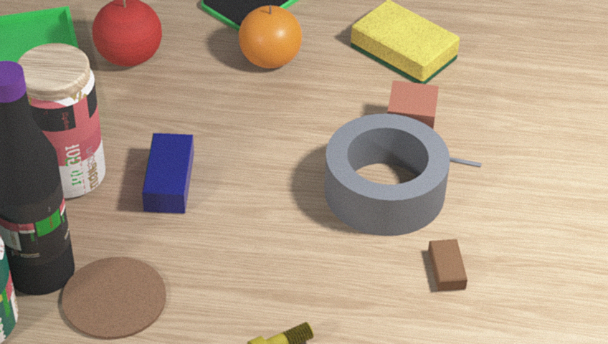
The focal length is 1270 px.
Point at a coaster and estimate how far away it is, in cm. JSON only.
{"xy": [114, 298], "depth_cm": 111.3}
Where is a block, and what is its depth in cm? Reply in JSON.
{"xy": [168, 173], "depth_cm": 119.0}
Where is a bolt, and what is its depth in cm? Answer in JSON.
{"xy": [288, 336], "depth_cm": 107.0}
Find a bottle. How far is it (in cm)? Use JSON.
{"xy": [30, 195], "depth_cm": 103.2}
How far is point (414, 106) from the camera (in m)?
1.237
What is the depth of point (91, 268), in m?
1.137
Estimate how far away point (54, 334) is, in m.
1.089
